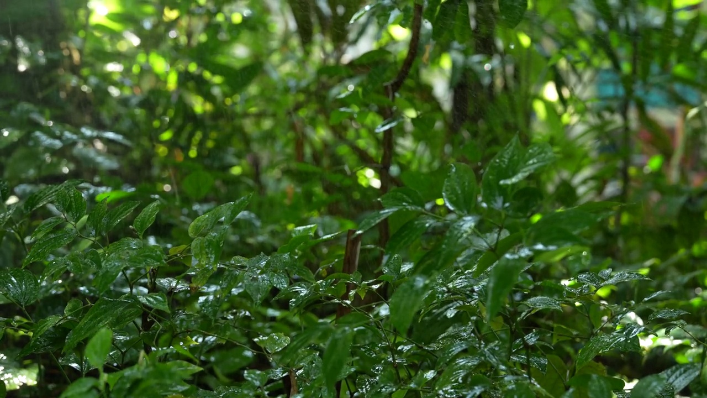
Please report the distance between the lens and the green leaf at pixel [103, 319]. Answer in m. Answer in JSON.
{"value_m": 1.33}
